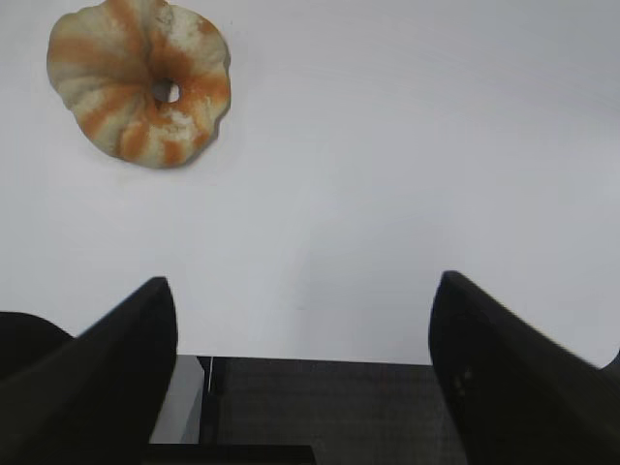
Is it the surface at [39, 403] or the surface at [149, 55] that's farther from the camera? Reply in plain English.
Of the surface at [39, 403] and the surface at [149, 55], the one farther from the camera is the surface at [149, 55].
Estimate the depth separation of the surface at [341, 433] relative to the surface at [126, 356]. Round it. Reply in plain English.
The distance from the camera to the surface at [341, 433] exceeds that to the surface at [126, 356] by 105 centimeters.
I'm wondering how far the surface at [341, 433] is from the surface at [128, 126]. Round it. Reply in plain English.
Measured point to point, the surface at [128, 126] and the surface at [341, 433] are 104 centimeters apart.
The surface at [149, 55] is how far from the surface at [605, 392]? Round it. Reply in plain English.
The surface at [605, 392] and the surface at [149, 55] sit about 29 centimeters from each other.
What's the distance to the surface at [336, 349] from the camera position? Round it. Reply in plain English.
The distance between the camera and the surface at [336, 349] comes out to 35 centimeters.
